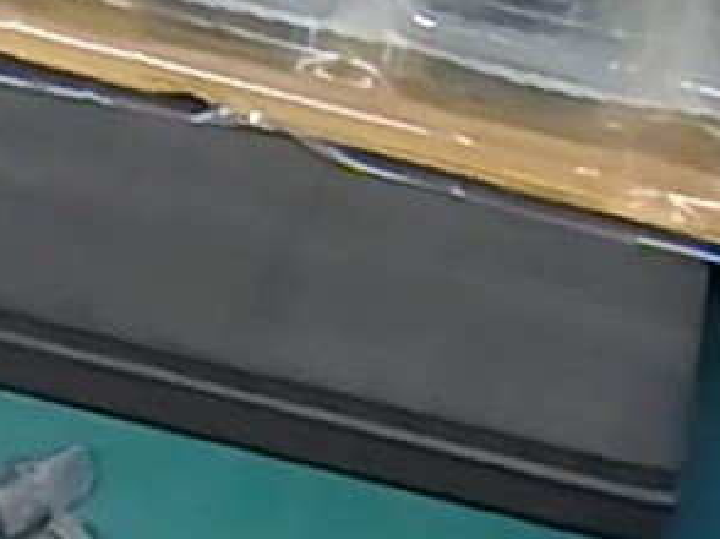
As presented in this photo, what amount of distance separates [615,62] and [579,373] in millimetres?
58

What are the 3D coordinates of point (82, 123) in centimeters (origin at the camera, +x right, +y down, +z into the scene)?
(-5.5, -2.9, 31.3)

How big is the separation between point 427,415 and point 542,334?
0.087ft

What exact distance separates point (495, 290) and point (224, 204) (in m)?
0.06

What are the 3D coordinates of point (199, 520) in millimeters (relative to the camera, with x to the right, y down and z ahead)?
(-32, 50, 313)

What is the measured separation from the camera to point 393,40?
0.30 metres

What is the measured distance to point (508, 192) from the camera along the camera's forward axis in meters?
0.31

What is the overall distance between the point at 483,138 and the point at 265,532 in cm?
8.9

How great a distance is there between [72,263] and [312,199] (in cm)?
4.8

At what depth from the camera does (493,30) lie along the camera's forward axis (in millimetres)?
298

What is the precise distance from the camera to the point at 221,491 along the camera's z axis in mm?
315

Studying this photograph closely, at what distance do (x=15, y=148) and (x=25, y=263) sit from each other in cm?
2.7

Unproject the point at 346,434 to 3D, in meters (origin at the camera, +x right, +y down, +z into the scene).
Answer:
(-0.003, 0.030, 0.290)

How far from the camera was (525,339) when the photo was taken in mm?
290

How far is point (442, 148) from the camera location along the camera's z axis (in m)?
0.30

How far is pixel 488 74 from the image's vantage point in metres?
0.29

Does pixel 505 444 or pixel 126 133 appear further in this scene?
pixel 126 133

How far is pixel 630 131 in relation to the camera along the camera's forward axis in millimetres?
295

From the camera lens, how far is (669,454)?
286mm
